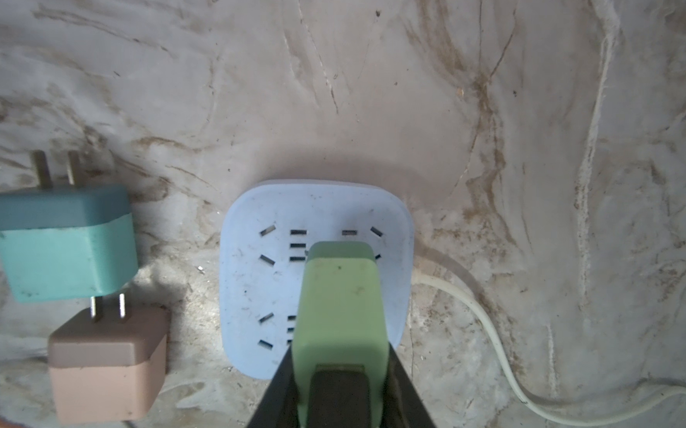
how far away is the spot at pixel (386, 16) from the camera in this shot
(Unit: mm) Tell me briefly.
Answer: The spot at pixel (386, 16) sits 141 mm from the camera.
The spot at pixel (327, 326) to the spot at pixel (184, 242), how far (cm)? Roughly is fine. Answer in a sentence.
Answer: The distance separating the spot at pixel (327, 326) and the spot at pixel (184, 242) is roughly 11 cm.
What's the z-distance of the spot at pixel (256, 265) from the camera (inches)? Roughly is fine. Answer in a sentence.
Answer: Seen from the camera, the spot at pixel (256, 265) lies at a depth of 5 in.
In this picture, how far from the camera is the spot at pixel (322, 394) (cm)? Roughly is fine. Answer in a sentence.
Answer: The estimated depth of the spot at pixel (322, 394) from the camera is 6 cm.
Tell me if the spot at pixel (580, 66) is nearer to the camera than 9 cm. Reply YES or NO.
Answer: NO
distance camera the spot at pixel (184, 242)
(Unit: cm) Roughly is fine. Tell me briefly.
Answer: The spot at pixel (184, 242) sits 14 cm from the camera.
